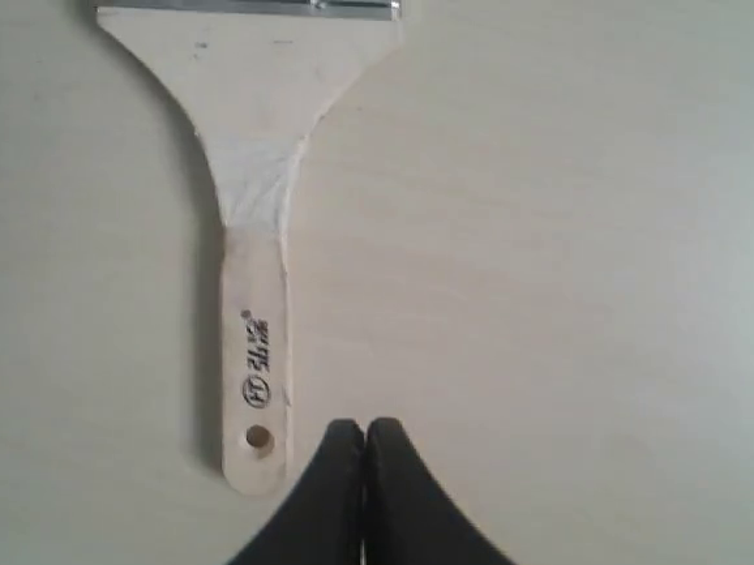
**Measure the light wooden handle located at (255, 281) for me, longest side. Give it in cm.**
9.9 centimetres

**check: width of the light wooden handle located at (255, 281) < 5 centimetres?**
yep

